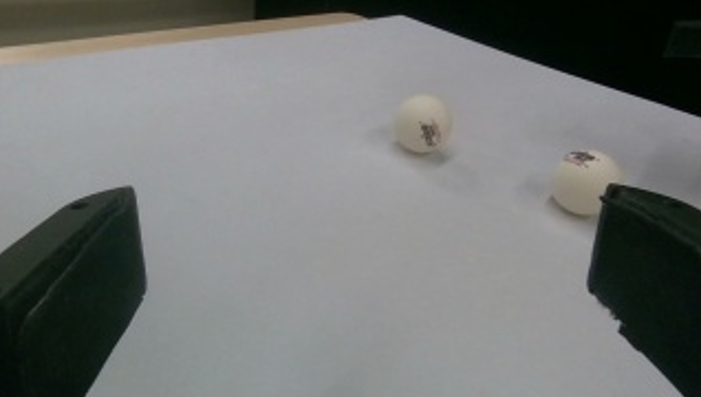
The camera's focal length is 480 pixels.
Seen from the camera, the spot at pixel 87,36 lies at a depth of 1.397 m.
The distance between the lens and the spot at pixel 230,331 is 0.191 m.
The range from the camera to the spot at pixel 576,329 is 0.228 m.
